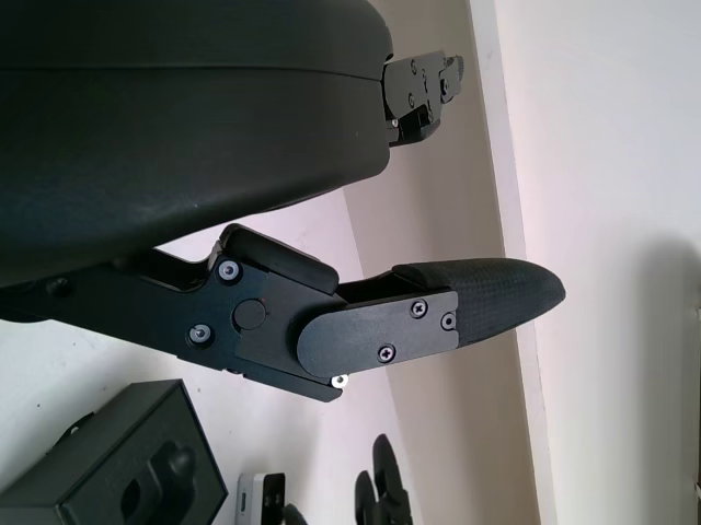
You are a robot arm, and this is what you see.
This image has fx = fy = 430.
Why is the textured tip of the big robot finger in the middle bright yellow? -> It isn't yellow; the textured fingertip is black.
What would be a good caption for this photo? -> A close view of a black robotic hand against a pale background.
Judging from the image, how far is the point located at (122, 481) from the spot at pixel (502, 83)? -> Approximately 19.5 inches
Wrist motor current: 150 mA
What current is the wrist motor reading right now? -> The wrist motor current reads 150 mA.
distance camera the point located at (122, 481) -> Approximately 7.1 inches
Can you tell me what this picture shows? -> A black robotic hand with jointed fingers and visible screws reaches in from the left, with pale surfaces behind it and a dark boxy object and other black finger-like shapes near the bottom.
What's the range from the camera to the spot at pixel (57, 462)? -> Approximately 7.1 inches
